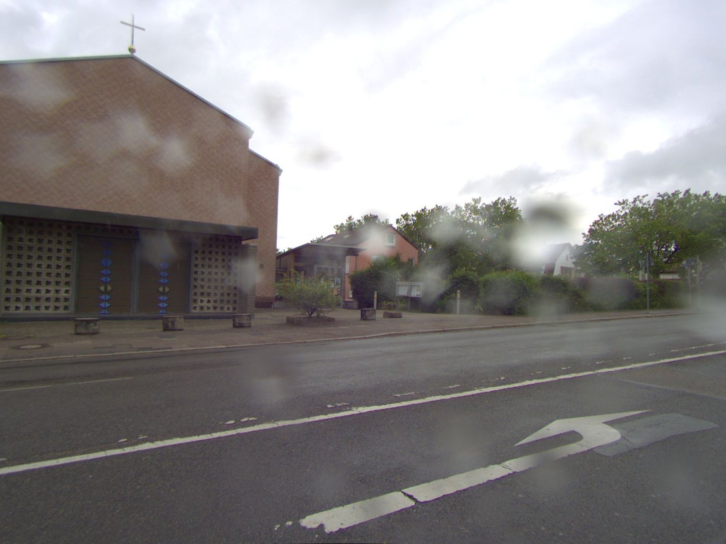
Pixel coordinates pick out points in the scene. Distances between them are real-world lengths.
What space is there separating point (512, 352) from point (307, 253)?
2179cm

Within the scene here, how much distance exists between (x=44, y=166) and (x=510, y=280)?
21973 mm

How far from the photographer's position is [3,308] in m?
15.5

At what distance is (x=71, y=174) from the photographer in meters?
19.8

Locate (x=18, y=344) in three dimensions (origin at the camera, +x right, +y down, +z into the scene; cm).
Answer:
(-768, 156, 960)

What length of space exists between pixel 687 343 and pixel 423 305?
49.6 ft

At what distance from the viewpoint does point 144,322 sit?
15.3 meters

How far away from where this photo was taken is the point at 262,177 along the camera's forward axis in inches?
1102

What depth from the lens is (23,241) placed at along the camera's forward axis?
1595 centimetres

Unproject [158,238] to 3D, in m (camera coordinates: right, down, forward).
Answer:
(-8.81, -1.39, 18.79)

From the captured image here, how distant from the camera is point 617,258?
56.8 m

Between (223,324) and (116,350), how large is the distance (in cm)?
455

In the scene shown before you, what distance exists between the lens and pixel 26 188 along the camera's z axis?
18.8 metres

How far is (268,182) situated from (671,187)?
48.4 m

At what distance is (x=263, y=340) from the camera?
11.6 m

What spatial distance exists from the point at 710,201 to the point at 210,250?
53516mm

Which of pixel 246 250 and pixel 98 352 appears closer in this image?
pixel 98 352

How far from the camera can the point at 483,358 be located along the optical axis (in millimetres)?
8498

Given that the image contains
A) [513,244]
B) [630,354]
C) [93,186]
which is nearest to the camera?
[630,354]

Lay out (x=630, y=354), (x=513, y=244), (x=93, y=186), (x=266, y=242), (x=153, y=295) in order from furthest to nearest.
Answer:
(x=513, y=244)
(x=266, y=242)
(x=93, y=186)
(x=153, y=295)
(x=630, y=354)

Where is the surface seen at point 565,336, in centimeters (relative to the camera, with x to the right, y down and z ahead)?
(540, 165, 1218)

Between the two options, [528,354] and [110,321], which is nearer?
[528,354]

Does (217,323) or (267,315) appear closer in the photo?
(217,323)
